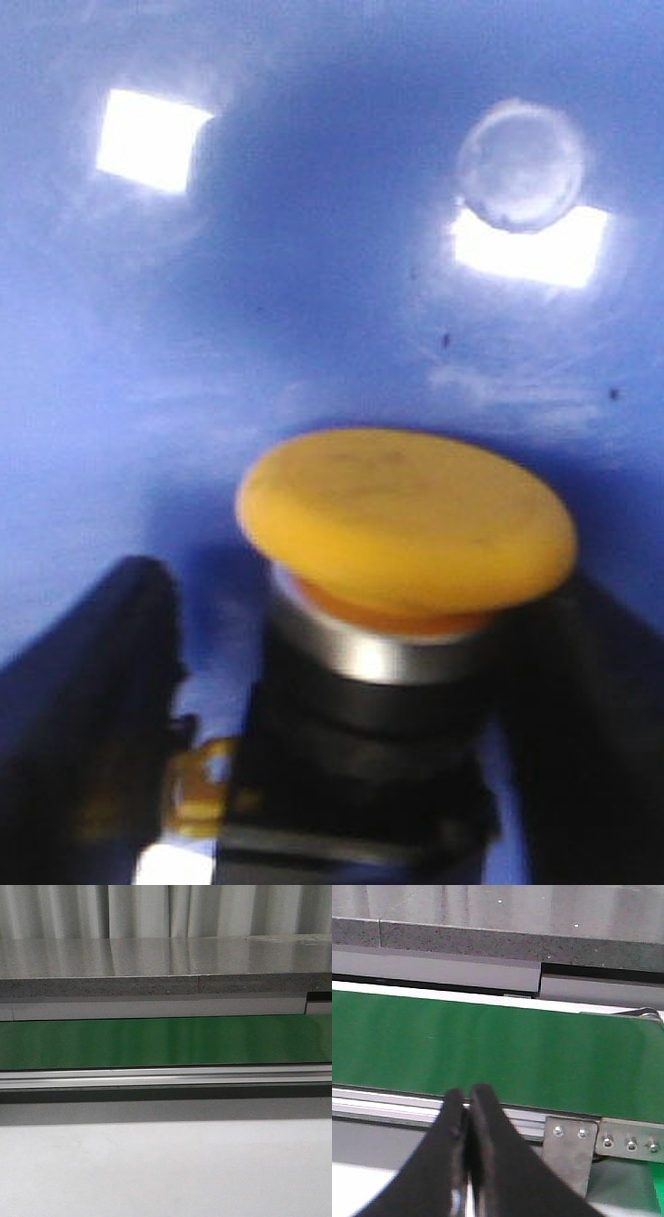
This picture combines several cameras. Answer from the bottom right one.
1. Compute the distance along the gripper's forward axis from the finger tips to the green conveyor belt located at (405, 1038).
0.244 m
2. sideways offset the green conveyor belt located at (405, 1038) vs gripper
0.055 m to the left
